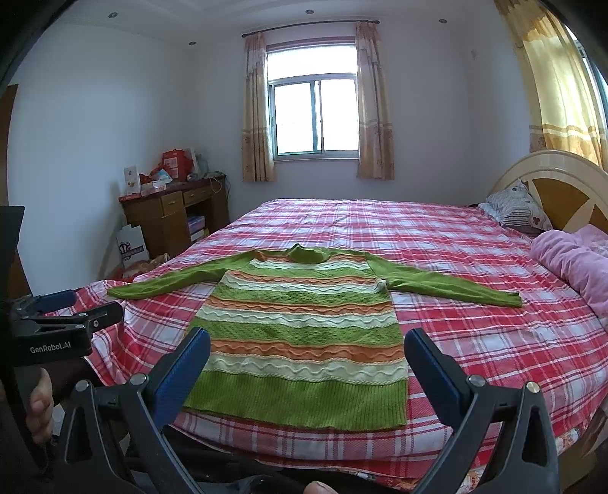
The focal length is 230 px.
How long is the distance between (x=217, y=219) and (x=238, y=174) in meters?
0.585

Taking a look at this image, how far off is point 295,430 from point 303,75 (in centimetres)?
292.4

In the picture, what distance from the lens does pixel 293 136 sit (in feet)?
7.716

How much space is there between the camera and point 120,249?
1638mm

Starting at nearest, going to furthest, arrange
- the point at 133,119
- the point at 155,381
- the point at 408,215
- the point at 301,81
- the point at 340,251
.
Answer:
the point at 155,381, the point at 340,251, the point at 408,215, the point at 133,119, the point at 301,81

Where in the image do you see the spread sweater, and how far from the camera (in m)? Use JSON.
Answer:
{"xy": [304, 334], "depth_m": 0.399}

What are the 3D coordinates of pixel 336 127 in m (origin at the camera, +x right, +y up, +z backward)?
(0.321, 1.474, -2.231)

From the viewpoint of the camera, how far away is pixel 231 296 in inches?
20.42

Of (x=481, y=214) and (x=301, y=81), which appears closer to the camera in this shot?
(x=481, y=214)

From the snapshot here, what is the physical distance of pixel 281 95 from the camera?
2161 mm

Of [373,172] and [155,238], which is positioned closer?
[155,238]

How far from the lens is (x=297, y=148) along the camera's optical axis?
240.1cm

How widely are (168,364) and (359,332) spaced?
0.358m

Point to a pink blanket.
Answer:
(570, 266)

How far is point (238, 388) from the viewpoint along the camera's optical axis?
1.030ft

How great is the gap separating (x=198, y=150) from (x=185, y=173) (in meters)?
0.494

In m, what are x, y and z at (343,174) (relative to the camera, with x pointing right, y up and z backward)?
(0.393, 0.925, -2.340)

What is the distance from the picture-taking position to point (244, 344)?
0.386 meters

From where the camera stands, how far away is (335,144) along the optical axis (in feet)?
7.597
